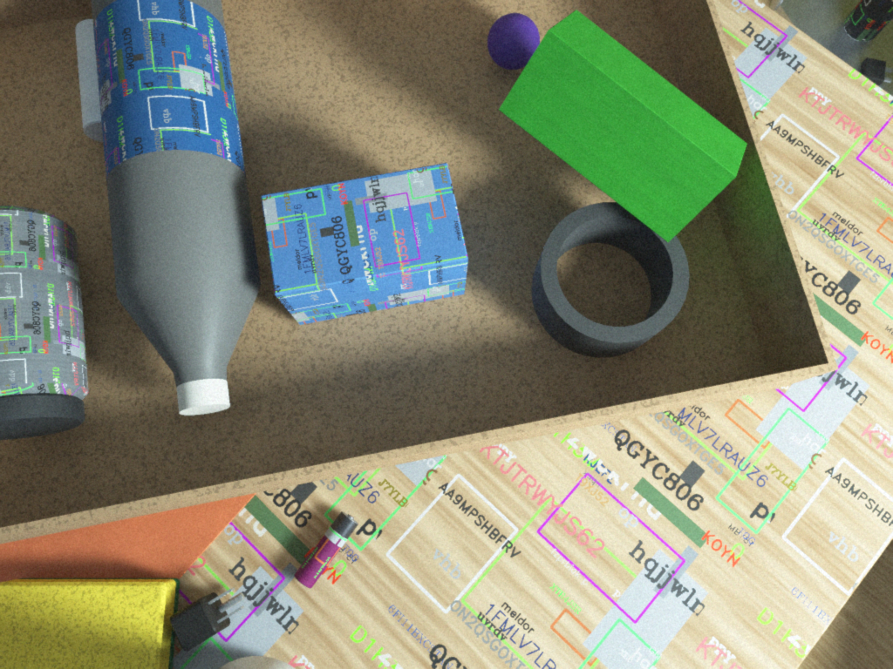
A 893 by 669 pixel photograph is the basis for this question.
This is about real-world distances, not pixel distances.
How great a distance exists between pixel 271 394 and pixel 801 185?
42.4cm

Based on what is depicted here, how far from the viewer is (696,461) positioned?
0.462m

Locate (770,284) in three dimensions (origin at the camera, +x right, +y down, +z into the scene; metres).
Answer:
(0.215, -0.033, 0.446)

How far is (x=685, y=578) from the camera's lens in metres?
0.444

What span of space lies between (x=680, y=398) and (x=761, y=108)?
275 millimetres

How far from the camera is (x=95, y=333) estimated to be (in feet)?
1.558

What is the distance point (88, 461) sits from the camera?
454mm

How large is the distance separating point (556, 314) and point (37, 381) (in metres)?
0.319

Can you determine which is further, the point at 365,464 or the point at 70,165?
the point at 70,165

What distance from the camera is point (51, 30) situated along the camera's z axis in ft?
1.747

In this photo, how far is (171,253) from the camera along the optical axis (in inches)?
15.61

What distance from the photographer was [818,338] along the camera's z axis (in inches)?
15.93

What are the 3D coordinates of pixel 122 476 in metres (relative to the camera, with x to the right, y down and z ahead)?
(-0.218, 0.096, 0.452)

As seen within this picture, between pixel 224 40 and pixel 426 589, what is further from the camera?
pixel 224 40

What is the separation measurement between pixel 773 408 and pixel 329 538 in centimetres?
31.8

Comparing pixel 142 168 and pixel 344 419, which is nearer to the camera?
pixel 142 168

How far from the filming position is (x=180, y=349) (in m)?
0.406

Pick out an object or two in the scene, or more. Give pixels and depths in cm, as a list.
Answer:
- ball (513, 41): 49.1 cm
